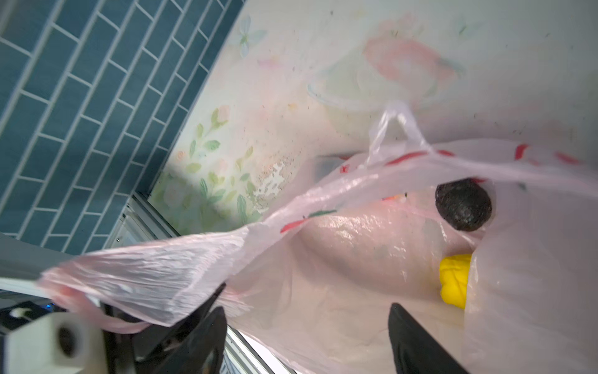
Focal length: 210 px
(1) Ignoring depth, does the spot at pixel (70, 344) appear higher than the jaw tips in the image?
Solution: no
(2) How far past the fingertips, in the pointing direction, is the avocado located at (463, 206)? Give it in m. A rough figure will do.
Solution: 0.18
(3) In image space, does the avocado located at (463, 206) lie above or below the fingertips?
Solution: above
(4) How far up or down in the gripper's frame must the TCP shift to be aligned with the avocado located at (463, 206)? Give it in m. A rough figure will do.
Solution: 0.05 down
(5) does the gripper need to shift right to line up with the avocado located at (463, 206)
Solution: yes
